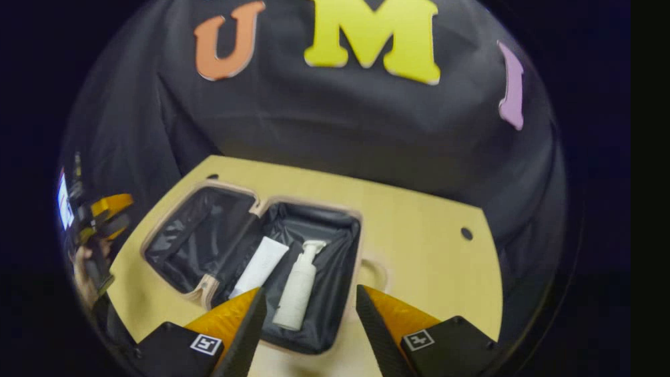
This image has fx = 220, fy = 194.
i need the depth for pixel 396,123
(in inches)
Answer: Roughly 22.6 in from the viewpoint.
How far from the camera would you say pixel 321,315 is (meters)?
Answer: 0.297 m or so.
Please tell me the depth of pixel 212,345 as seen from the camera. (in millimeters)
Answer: Looks like 57 mm.
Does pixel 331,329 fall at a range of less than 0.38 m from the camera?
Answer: Yep
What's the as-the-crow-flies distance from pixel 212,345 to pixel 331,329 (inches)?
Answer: About 10.9 in, straight-line.
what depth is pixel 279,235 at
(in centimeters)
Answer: 44.6 cm, roughly.
